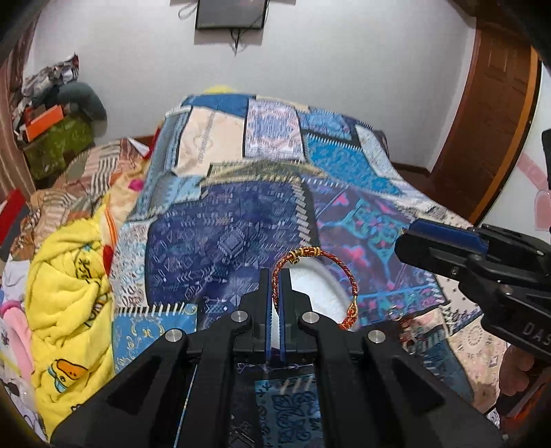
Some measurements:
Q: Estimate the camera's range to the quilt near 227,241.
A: approx. 22.5 cm
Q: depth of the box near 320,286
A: approx. 19.3 cm
